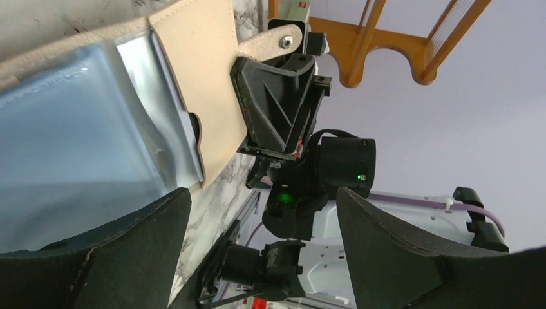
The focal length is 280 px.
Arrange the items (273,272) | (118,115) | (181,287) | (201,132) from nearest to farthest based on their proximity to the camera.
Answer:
(118,115), (201,132), (181,287), (273,272)

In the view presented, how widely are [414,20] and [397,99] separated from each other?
0.181 meters

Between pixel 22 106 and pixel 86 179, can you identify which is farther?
pixel 86 179

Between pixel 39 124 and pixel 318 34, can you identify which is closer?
pixel 39 124

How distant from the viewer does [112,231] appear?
0.086m

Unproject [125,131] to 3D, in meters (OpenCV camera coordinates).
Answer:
(-0.062, -0.011, 0.115)

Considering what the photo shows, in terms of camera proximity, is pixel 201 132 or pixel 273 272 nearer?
pixel 201 132

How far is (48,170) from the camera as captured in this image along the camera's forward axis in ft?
0.326

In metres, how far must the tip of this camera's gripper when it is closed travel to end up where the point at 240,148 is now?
0.088

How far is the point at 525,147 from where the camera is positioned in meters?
0.665

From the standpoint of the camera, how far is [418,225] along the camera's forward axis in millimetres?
315

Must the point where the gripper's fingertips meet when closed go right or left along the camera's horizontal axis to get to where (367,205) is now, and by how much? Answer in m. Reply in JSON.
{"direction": "right", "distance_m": 0.044}

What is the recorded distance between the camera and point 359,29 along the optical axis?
54.8 cm

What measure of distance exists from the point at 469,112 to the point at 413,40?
0.256 metres

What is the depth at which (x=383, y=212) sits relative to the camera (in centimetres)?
10.6

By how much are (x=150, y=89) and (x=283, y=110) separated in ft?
0.425

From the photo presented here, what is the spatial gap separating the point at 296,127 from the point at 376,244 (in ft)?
0.482

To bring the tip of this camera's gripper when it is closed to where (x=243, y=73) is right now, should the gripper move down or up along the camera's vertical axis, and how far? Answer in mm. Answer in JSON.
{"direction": "up", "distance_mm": 67}

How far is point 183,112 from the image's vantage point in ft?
0.424

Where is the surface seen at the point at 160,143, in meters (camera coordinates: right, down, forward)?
(-0.055, -0.007, 0.132)

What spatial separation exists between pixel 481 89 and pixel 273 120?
66.0cm

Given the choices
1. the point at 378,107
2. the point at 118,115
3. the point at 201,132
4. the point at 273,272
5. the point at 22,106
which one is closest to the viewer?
the point at 22,106

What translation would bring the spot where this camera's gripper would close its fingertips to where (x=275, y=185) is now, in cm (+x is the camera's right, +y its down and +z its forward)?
(0.7, 1.4, 18.5)

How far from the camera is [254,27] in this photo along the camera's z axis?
0.368m

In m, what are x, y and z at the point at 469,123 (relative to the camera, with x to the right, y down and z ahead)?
(0.465, -0.082, 0.665)

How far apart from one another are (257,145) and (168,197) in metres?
0.106

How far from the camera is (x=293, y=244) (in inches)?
17.85
